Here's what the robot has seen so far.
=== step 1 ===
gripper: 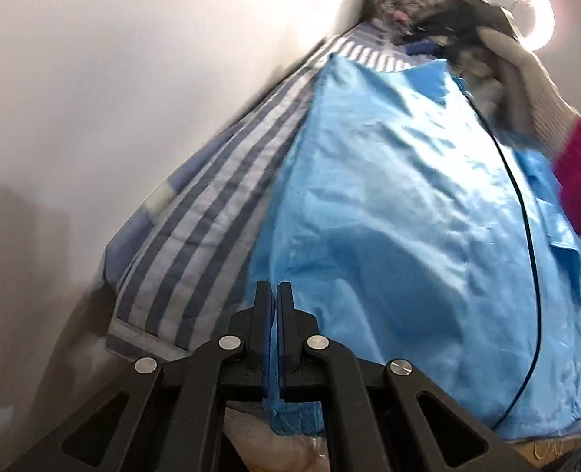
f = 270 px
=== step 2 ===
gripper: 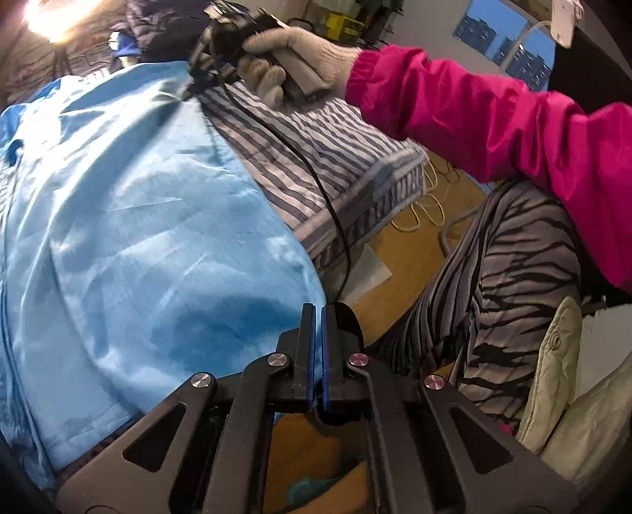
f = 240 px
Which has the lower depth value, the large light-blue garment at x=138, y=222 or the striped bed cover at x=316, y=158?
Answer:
large light-blue garment
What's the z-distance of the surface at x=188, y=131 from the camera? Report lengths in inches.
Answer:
9.5
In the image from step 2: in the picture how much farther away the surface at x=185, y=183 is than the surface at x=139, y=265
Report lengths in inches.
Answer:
1.7
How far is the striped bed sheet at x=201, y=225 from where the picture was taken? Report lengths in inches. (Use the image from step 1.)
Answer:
7.9
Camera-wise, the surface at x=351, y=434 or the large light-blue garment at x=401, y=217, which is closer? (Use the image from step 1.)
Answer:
surface at x=351, y=434
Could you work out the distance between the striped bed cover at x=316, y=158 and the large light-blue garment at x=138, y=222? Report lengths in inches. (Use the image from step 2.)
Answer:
9.1
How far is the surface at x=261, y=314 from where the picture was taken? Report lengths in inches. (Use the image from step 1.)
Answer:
3.6
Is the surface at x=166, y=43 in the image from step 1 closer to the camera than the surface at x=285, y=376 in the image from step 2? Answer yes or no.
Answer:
no
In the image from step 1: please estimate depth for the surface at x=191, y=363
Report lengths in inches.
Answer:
2.5
